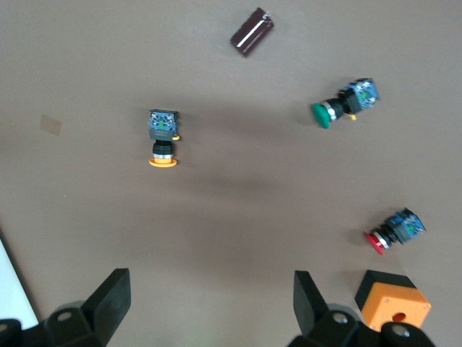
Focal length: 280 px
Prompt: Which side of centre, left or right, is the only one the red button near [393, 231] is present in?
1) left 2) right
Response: 2

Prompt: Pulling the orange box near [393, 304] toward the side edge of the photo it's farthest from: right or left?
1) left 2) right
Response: 1

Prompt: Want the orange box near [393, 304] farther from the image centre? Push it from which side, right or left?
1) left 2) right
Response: 1

